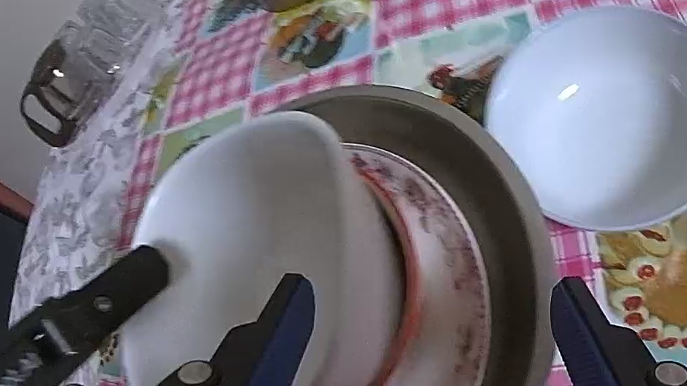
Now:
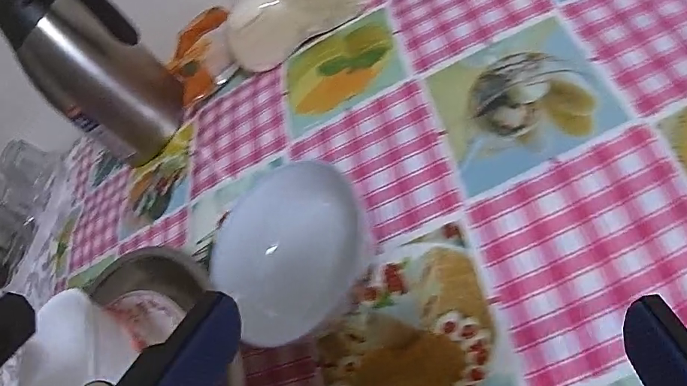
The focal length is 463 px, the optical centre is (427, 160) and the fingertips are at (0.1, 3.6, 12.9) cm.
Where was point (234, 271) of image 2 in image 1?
[515, 117]
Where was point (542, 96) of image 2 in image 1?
out of view
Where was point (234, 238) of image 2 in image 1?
[517, 77]
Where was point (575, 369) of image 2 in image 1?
out of view
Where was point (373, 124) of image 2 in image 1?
out of view
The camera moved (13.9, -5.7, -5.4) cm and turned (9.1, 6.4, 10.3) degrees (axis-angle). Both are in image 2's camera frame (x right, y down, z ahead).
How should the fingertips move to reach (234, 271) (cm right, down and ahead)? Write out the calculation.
Same point in image 1: (515, 117)
Lens distortion: too large to triangulate
Depth by eye ≈ 27.2 cm
Right of the camera ≈ -12.4 cm
Down from the camera ≈ 7.1 cm
From the fingertips = (right, down, depth) - fingertips = (-12.4, 7.1, 27.2) - (0.1, 3.6, 12.9) = (-12.5, 3.5, 14.3) cm
Is that point where the fingertips would close? no
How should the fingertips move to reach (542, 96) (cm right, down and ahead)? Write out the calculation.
Same point in image 1: out of view, so can't triangulate
Depth by eye ≈ 30.2 cm
Right of the camera ≈ 7.7 cm
Down from the camera ≈ -4.3 cm
From the fingertips = (right, down, depth) - fingertips = (7.7, -4.3, 30.2) - (0.1, 3.6, 12.9) = (7.6, -7.9, 17.3) cm
Is that point where the fingertips would close? no
